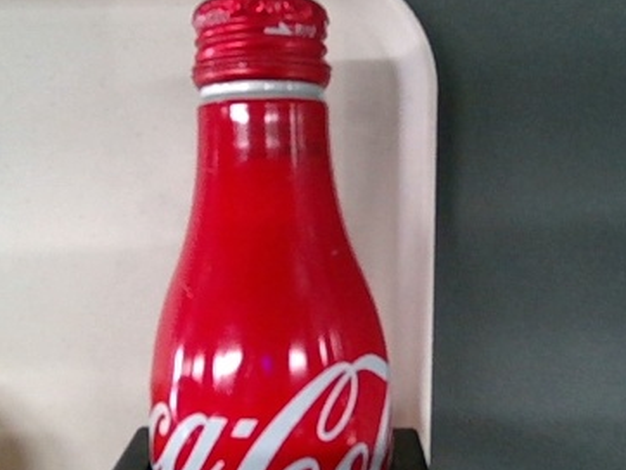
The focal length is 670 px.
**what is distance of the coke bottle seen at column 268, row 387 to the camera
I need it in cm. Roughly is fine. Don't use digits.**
Eleven centimetres.

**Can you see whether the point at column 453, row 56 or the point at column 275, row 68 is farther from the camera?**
The point at column 453, row 56.

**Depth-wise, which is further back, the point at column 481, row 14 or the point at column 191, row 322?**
The point at column 481, row 14.

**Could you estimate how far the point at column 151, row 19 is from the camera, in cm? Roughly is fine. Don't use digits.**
Nineteen centimetres.

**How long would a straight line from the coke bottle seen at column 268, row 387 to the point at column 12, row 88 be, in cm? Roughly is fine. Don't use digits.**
Thirteen centimetres.

